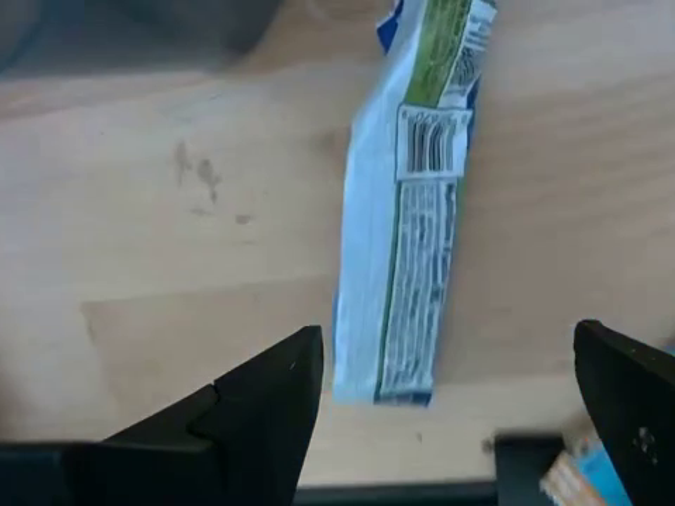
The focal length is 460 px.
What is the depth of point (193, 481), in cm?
5.3
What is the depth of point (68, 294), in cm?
17.5
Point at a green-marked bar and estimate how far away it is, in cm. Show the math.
Position in the image: (407, 253)
Edge pixels: (343, 189), (458, 208)
Span in the image = √((458 - 343)² + (208 - 189)²) = 117 px
Real span ≈ 3.3 cm
Depth = focal length · real span / span in the image = 460 · 3.3 / 117 = 13.0 cm
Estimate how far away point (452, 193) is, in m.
0.13
